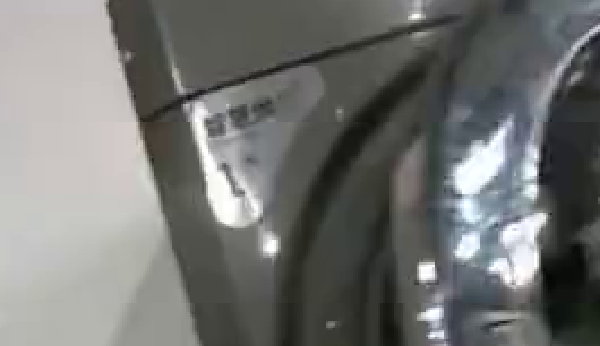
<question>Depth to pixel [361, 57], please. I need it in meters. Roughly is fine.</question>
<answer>0.68</answer>
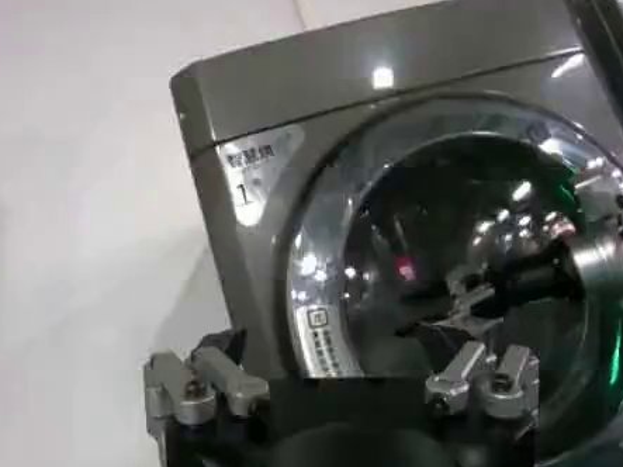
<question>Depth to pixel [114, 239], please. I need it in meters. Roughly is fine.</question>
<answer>1.40</answer>
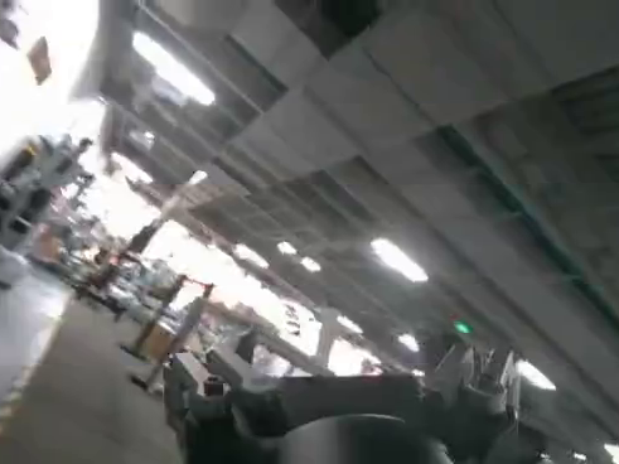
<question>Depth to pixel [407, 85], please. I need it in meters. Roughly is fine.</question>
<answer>3.27</answer>
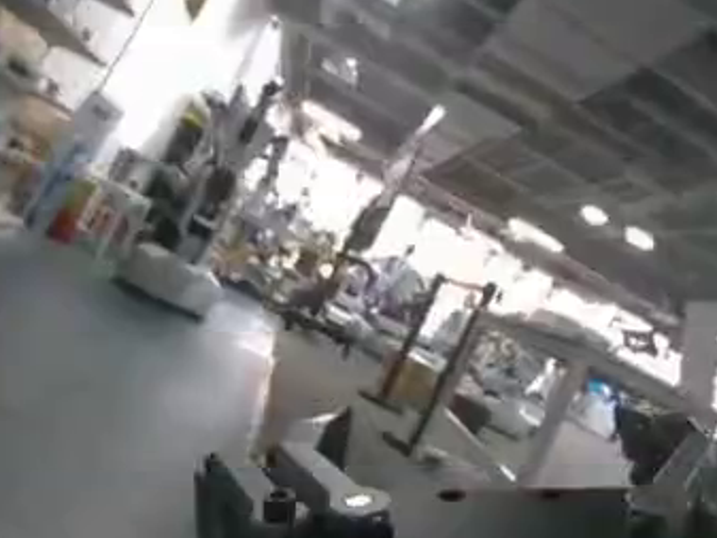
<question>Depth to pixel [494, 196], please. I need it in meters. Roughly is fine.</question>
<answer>8.84</answer>
